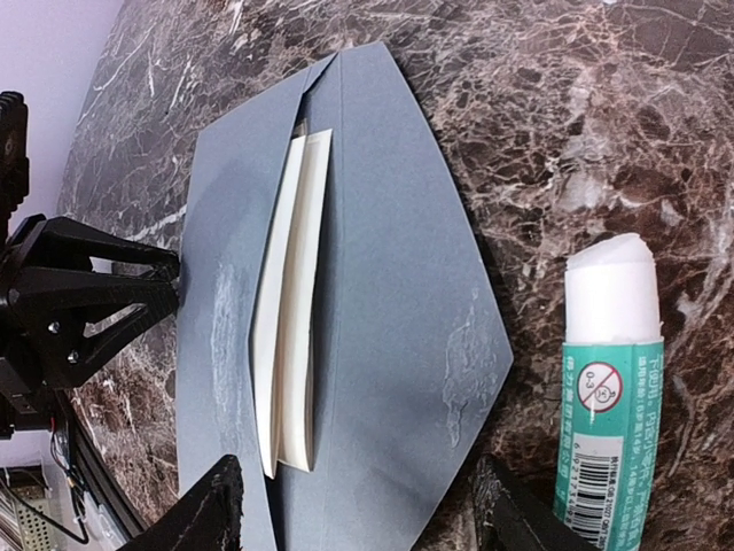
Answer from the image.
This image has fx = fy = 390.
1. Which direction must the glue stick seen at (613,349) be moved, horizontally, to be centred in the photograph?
Left.
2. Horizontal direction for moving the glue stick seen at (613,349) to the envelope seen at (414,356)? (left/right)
Left.
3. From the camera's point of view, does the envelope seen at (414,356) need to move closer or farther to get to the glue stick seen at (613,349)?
Closer.
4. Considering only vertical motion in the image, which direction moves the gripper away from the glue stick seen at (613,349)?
Down.
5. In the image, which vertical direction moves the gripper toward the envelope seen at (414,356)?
Up.
